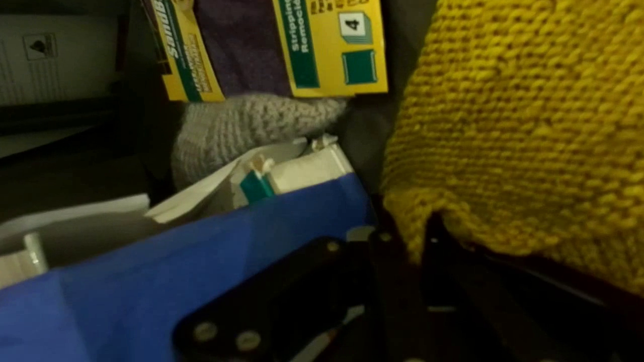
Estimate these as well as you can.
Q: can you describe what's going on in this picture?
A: a dark gripper at the bottom is up against a yellow knitted item that fills the right side. on the left there's a blue box-like thing with torn white flaps, and behind it a grey knitted item and a yellow and green package with a dark middle. the scene is dim, with some dark and pale things along the left edge.
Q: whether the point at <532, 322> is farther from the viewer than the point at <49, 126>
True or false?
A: false
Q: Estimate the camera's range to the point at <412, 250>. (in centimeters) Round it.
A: The point at <412, 250> sits about 12 centimeters away.
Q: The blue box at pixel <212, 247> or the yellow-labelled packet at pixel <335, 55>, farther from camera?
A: The yellow-labelled packet, by depth.
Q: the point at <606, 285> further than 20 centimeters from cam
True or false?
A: false
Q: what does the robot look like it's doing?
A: grasping or moving a knitted item
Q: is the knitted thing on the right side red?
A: no, the knitted thing on the right is yellow.
